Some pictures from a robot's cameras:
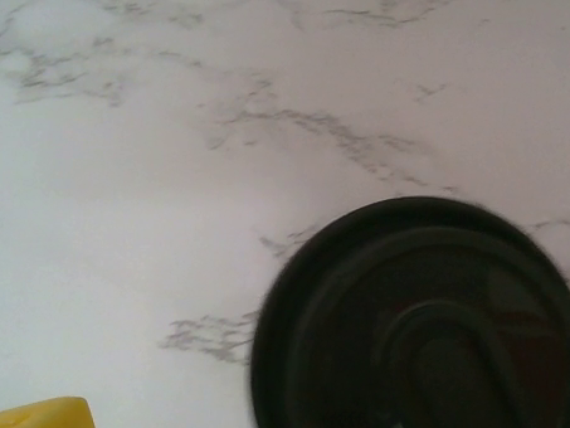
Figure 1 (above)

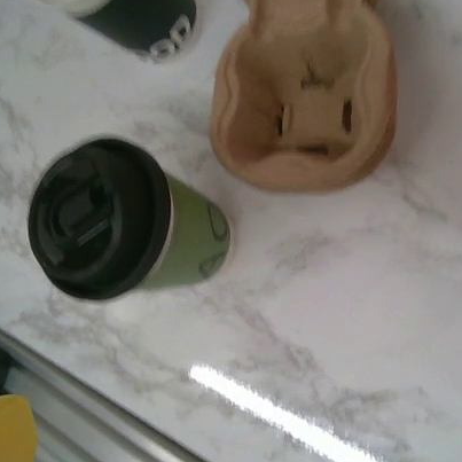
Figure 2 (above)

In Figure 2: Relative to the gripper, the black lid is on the left.
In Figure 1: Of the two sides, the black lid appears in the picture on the right.
